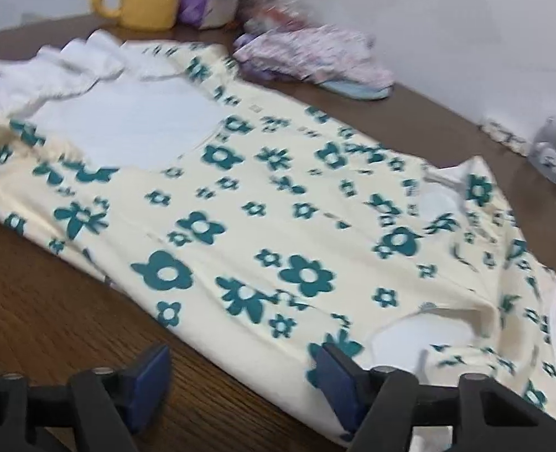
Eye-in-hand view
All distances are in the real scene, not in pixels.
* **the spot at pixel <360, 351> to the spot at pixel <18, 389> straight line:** 0.163m
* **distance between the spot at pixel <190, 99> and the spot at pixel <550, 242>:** 0.432m
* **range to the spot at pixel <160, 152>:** 0.290m
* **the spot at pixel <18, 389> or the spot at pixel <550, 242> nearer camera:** the spot at pixel <18, 389>
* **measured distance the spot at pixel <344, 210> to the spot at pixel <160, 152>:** 0.141m
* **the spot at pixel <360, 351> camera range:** 0.199m
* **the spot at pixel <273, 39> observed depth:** 0.550m
